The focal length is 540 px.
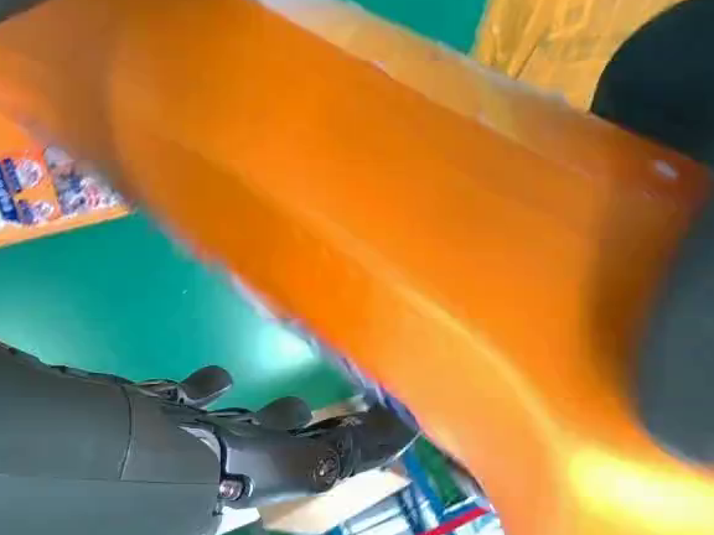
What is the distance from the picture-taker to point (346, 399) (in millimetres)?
942

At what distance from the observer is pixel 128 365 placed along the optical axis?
562mm

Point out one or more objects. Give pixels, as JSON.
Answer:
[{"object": "bottle", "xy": [367, 229]}]

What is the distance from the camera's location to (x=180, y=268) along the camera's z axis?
18.91 inches

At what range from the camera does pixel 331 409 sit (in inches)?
37.24
